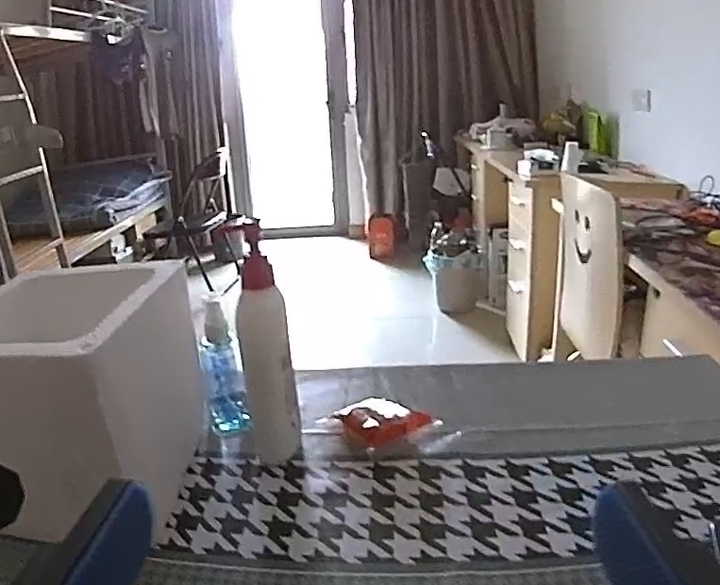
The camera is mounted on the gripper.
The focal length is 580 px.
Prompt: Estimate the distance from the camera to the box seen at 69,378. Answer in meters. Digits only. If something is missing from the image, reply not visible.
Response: 0.303

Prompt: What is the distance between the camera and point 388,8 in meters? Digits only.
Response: 3.412

